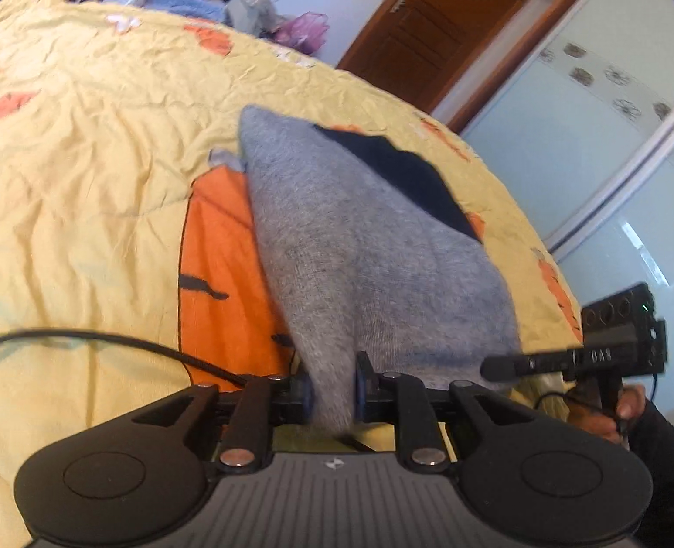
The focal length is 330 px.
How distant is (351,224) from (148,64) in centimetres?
31.4

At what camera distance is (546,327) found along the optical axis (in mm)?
393

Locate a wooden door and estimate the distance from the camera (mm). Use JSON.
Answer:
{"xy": [425, 45], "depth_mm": 1954}

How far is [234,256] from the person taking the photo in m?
0.186

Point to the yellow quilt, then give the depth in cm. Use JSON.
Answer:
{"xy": [97, 189], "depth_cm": 15.2}

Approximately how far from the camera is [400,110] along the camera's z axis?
0.687 meters

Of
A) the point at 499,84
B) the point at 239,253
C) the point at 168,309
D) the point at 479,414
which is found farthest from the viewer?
the point at 499,84

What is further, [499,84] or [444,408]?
[499,84]

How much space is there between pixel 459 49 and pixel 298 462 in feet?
9.255

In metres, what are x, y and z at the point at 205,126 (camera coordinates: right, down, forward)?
(-0.116, -0.132, 0.251)

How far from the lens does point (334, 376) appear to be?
12.0cm

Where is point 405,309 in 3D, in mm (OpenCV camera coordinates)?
(40, 21, 186)

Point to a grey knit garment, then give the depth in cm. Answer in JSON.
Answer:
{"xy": [359, 254], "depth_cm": 18.0}

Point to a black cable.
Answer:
(119, 341)

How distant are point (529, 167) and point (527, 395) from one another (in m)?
1.123

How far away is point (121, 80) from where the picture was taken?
8.75 inches

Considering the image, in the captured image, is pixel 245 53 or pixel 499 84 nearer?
pixel 245 53

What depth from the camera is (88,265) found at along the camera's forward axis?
127mm

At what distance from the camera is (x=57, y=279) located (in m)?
0.113

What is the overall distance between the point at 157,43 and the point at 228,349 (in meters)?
0.420

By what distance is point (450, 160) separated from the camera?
0.631m
